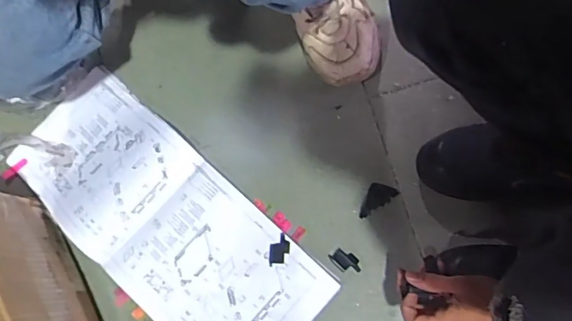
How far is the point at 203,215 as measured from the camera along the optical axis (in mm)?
702

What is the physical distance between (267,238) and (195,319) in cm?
14.6

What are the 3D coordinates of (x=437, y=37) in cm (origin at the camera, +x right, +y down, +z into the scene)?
(10.4, -8.4, 33.6)

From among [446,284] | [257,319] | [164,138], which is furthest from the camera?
[164,138]

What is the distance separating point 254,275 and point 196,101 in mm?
288

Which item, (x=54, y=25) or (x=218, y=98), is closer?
(x=54, y=25)

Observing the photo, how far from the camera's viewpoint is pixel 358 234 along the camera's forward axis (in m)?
0.678

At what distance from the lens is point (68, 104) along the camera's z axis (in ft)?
2.629

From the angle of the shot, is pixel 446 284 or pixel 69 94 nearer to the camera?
pixel 446 284

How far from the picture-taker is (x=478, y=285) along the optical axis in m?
0.541

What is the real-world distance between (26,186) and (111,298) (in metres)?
0.232

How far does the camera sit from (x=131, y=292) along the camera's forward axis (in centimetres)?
68.9

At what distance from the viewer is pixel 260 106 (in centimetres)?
75.4

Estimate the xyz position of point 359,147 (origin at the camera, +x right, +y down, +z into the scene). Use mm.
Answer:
(107, -18, 718)

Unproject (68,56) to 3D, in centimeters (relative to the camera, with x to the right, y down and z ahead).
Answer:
(-25.9, -12.4, 58.7)

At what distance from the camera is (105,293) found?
70.2 cm

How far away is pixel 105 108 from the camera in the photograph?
787 mm

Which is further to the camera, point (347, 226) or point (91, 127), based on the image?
point (91, 127)

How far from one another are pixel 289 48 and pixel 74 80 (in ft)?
1.148

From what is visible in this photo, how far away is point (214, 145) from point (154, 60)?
0.181 meters

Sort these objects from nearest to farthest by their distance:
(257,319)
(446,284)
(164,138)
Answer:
(446,284) → (257,319) → (164,138)

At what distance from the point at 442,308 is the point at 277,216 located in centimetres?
25.3

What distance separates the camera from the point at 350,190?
70.1cm
